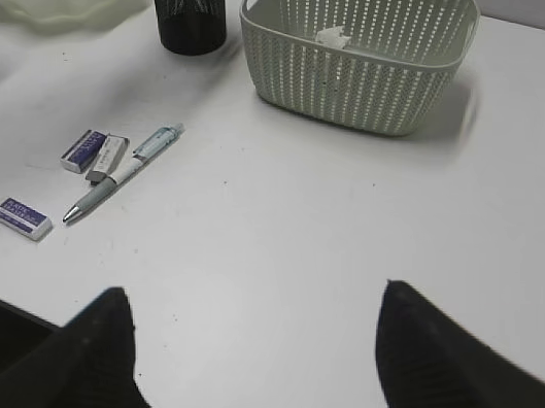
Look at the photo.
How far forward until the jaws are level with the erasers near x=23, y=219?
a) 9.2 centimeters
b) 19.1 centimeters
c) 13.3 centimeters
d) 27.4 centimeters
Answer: d
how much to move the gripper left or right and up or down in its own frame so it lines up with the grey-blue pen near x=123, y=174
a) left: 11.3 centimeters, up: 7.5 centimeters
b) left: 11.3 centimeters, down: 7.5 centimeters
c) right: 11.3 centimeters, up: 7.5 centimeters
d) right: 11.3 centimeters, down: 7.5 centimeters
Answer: b
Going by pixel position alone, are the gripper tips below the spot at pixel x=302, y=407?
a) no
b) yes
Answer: a
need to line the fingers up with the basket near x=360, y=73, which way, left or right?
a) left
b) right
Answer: b
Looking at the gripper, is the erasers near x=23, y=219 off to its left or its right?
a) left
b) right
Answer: a
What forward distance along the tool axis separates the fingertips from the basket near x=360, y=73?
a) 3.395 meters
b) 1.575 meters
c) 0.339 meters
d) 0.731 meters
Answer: c
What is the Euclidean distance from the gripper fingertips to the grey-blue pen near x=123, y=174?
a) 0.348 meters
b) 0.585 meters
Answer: a
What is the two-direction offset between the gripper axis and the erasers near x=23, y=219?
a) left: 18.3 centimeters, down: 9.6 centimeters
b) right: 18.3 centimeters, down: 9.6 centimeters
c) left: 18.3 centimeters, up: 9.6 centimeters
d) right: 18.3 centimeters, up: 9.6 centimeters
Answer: a
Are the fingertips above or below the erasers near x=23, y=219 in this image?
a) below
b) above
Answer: a
